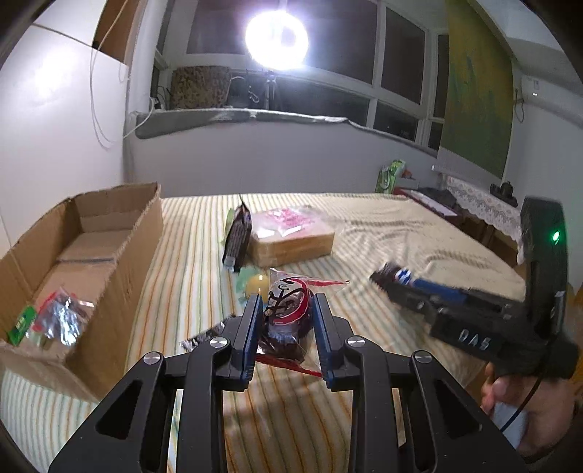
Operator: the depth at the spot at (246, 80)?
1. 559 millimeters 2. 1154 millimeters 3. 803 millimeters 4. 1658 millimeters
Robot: 2. 1154 millimeters
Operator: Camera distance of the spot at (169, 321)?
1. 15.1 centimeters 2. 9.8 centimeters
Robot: 1. 15.1 centimeters
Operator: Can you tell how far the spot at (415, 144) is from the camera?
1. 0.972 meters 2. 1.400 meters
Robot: 1. 0.972 meters
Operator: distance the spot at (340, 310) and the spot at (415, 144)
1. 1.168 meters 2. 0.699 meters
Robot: 1. 1.168 meters
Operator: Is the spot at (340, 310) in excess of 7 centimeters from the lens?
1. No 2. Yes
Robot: 2. Yes
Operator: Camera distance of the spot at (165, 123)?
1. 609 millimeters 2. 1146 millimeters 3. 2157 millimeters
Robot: 1. 609 millimeters
